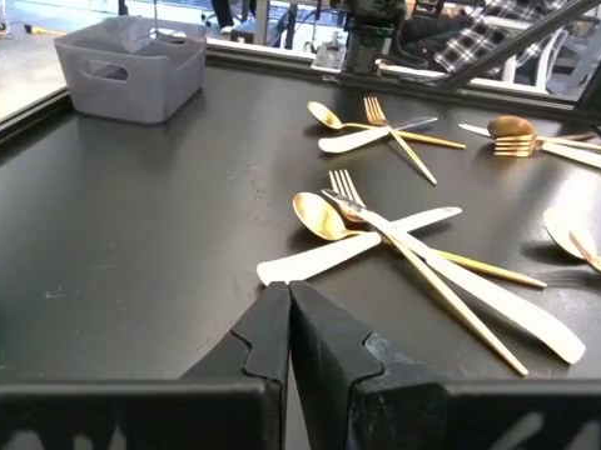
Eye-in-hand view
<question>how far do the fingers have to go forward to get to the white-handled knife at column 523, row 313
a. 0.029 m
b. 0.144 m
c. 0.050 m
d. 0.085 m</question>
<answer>b.</answer>
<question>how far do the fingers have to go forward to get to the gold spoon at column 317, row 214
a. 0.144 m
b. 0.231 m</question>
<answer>b.</answer>
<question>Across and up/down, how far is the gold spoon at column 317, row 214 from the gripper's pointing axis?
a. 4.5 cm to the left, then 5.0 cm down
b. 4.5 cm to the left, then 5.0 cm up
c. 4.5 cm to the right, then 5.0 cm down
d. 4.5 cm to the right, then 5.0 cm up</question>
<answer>c.</answer>
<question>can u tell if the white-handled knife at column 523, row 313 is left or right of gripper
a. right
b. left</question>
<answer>a.</answer>
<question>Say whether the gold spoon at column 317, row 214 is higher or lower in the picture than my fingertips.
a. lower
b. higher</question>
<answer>b.</answer>
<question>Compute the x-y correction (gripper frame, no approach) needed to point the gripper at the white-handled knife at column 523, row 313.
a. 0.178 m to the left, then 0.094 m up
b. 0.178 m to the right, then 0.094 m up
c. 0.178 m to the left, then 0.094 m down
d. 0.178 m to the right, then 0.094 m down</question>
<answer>d.</answer>
